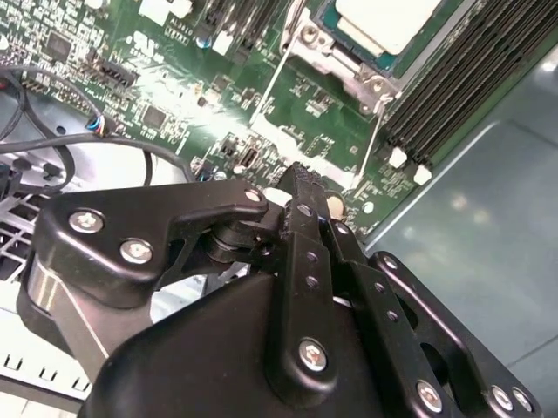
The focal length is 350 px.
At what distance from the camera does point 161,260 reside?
7.1 centimetres

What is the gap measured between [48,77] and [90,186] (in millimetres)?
78

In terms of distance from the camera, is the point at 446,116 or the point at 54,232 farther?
the point at 446,116

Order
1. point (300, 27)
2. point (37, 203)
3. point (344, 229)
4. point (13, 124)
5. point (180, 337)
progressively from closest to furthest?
point (180, 337)
point (344, 229)
point (300, 27)
point (13, 124)
point (37, 203)

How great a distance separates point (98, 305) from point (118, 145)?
18.3 cm

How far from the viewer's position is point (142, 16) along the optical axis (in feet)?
0.573

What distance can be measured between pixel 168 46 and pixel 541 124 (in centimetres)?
19.4

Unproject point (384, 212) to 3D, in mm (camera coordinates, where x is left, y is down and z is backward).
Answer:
(-74, 3, -238)

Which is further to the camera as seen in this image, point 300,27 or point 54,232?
point 300,27

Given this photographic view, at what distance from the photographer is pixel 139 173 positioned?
0.769ft

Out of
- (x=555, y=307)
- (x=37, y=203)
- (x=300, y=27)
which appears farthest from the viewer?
(x=555, y=307)

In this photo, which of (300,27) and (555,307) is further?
(555,307)

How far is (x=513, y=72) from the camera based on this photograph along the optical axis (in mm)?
189

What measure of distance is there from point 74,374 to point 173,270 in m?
0.156

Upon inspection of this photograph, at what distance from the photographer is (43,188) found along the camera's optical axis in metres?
0.218

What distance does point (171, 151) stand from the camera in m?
0.204

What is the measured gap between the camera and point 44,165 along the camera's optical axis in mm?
234

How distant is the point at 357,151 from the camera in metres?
0.214

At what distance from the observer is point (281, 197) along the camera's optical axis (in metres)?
0.140

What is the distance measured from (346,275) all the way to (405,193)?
5.85 inches

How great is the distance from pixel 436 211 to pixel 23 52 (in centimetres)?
24.7

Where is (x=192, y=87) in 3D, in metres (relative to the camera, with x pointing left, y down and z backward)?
(0.048, -0.067, -0.194)

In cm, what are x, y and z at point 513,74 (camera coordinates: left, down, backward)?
(-13.1, -7.4, -19.0)
